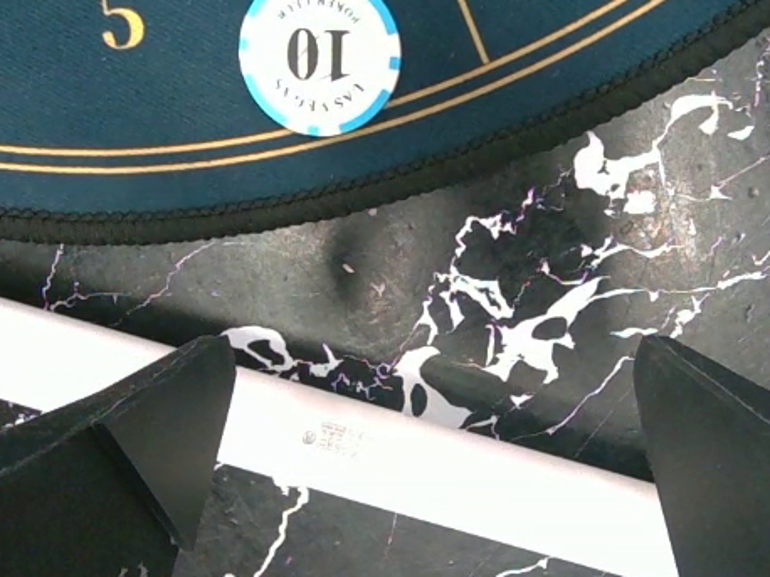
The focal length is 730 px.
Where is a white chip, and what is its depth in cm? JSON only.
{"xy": [318, 39], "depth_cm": 18.0}
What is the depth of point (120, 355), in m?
0.189
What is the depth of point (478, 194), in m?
0.193
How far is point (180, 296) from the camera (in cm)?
20.6
